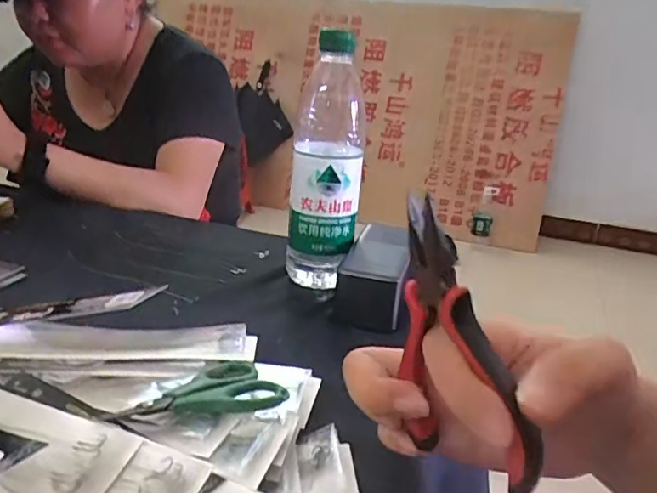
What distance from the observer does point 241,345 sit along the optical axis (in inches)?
14.88

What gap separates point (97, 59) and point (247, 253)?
406 mm

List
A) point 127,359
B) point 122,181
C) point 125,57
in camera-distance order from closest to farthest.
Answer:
point 127,359, point 122,181, point 125,57

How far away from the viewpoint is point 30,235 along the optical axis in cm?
56.2

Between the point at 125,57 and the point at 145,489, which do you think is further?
the point at 125,57

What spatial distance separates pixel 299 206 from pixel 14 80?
0.769m

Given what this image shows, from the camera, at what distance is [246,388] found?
1.060ft

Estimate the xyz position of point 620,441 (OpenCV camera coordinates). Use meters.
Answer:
(0.139, 0.093, 0.266)

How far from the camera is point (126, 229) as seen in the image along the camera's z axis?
0.602 m

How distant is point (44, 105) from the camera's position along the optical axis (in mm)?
854

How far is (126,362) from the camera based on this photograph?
0.348 metres

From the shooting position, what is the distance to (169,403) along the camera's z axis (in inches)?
11.79

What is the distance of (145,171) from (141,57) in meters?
0.230

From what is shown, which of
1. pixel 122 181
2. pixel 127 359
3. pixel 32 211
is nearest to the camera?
pixel 127 359

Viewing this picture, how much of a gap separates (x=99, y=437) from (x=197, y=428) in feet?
0.154

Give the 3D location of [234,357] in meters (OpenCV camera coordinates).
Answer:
(-0.061, 0.072, 0.359)

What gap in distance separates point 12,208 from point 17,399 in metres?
0.396

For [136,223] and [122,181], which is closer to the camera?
[136,223]

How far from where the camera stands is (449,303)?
204 mm

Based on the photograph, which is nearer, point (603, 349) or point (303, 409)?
point (603, 349)

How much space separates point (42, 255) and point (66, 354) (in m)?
0.224

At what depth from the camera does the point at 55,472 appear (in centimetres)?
25.4

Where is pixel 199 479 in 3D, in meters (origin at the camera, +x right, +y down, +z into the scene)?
(-0.060, 0.109, 0.260)
